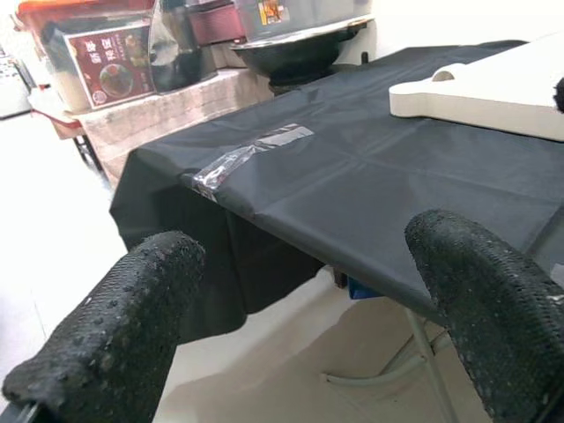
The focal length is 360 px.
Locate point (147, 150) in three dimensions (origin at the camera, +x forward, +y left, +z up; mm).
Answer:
(546, 213, 93)

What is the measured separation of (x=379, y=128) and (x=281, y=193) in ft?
0.612

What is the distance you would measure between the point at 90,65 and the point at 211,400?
0.891 m

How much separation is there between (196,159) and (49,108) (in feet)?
3.244

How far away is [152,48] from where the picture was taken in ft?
3.266

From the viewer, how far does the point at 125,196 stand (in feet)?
1.930

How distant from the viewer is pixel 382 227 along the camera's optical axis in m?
0.274

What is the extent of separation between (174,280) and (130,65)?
1059mm

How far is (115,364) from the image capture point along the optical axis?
6.0 cm

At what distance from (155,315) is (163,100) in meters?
1.051

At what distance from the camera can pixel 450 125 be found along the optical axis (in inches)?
16.84

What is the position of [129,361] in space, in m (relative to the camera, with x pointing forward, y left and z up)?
(0.063, 0.028, -0.027)

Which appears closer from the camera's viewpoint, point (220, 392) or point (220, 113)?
point (220, 392)

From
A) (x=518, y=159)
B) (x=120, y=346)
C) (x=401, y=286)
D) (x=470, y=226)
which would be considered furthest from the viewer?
(x=518, y=159)

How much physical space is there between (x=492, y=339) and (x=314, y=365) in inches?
34.82

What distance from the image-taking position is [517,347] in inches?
2.50

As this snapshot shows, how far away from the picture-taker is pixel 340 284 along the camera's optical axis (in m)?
1.070

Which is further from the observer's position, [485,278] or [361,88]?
[361,88]

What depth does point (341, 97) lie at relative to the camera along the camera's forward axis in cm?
61.7

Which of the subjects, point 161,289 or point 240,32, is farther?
point 240,32

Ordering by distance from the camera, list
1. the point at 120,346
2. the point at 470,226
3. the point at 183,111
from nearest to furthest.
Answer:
the point at 120,346 → the point at 470,226 → the point at 183,111

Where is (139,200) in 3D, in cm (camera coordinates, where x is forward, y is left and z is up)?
(58.7, 24.2, 1.8)

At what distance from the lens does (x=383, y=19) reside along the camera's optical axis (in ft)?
3.290
